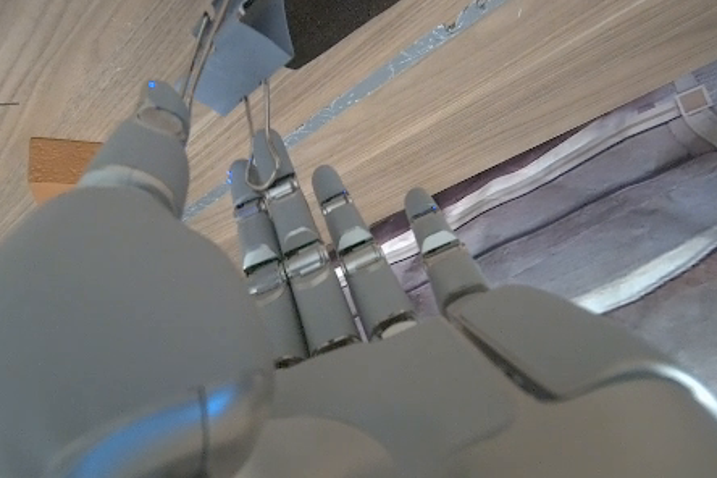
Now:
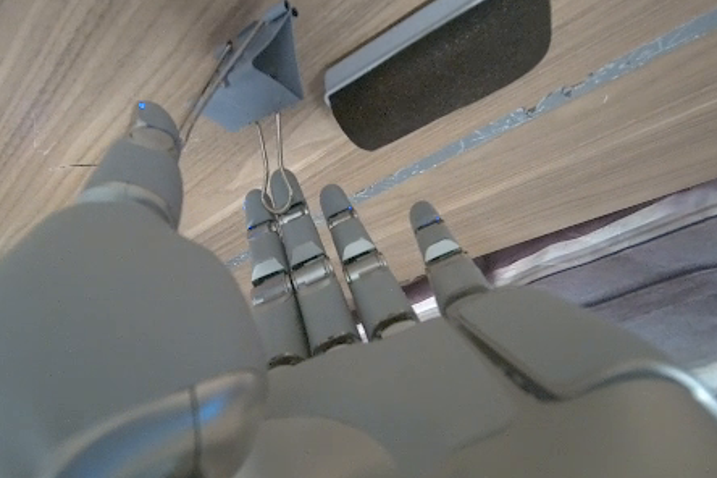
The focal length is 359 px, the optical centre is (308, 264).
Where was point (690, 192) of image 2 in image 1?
[611, 116]
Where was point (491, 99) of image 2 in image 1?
[411, 14]
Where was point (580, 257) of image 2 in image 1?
[519, 189]
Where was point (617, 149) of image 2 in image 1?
[539, 69]
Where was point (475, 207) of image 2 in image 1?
[416, 141]
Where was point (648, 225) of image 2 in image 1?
[577, 151]
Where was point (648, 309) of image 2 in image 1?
[579, 229]
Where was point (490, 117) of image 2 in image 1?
[413, 35]
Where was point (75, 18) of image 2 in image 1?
out of view
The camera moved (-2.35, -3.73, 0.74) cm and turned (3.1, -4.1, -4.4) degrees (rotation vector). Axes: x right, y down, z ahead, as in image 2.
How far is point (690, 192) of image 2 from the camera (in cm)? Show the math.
Match in image 1: (611, 116)
Lens distortion: small, but non-square pixels can throw off triangulation
Depth ~ 40.2 cm
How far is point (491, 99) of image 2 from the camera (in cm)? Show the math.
Match in image 1: (411, 14)
Lens distortion: small, but non-square pixels can throw off triangulation
Depth ~ 25.0 cm
